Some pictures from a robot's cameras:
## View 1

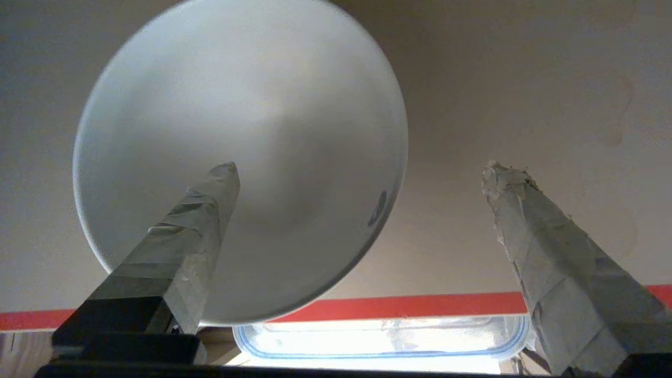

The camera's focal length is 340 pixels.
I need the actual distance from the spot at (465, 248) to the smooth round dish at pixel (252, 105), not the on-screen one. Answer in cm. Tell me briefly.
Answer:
About 12.6cm, straight-line.
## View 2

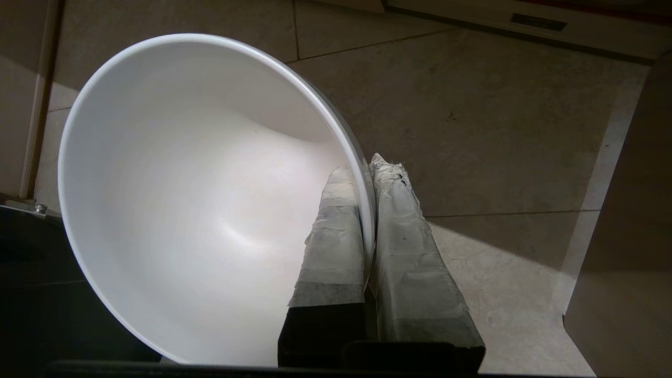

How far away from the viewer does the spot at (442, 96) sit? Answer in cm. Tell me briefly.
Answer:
Somewhere near 62.5cm.
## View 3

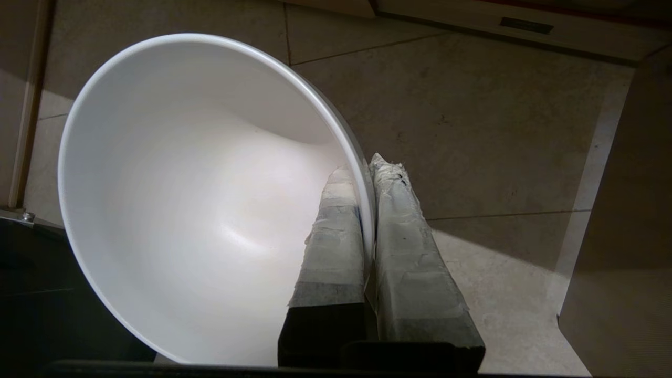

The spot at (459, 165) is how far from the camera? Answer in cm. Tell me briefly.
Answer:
That's 62.2cm.
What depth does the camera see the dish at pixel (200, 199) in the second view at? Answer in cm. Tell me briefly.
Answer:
The dish at pixel (200, 199) in the second view sits about 16.4cm away.
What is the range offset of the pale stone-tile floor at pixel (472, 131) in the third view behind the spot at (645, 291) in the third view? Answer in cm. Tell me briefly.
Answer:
That's about 24.5cm.
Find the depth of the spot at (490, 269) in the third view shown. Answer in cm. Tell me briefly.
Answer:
The depth is 61.5cm.
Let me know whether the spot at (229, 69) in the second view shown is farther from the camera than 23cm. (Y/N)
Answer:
N
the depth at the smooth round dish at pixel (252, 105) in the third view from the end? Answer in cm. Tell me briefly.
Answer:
Looks like 17.0cm.
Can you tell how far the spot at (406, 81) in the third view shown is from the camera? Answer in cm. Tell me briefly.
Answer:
Depth: 64.4cm.
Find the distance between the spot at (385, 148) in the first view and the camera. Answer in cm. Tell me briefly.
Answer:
12.9cm or so.
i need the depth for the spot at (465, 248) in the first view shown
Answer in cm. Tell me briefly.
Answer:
I'd estimate 16.4cm.
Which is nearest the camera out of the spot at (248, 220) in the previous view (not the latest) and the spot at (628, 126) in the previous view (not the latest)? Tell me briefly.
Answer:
The closer one is the spot at (248, 220) in the previous view (not the latest).
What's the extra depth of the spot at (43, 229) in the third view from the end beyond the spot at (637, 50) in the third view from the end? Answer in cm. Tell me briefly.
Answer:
The spot at (43, 229) in the third view from the end sits 2.6cm further back.
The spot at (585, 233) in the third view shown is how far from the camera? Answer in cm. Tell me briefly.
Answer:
53.1cm or so.
